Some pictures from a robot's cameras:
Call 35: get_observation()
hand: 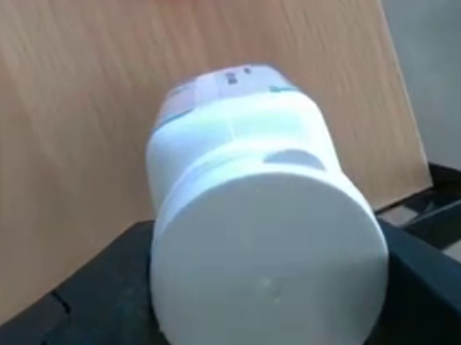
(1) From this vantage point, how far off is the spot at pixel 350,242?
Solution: 8.7 centimetres
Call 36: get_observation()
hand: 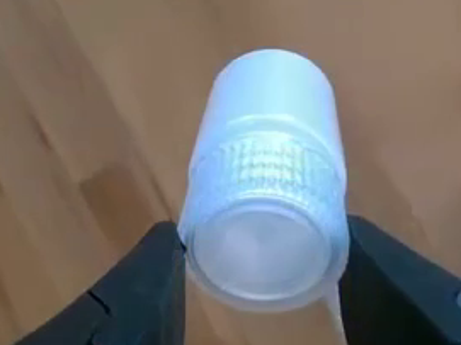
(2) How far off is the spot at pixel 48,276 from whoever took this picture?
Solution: 36.8 centimetres
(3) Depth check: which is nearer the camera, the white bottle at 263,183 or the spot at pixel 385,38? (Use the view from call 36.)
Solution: the white bottle at 263,183
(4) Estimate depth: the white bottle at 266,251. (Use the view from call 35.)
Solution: 8.7 centimetres
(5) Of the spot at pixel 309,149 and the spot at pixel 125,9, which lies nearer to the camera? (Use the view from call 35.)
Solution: the spot at pixel 309,149
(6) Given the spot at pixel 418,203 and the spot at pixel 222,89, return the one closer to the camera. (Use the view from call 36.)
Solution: the spot at pixel 222,89
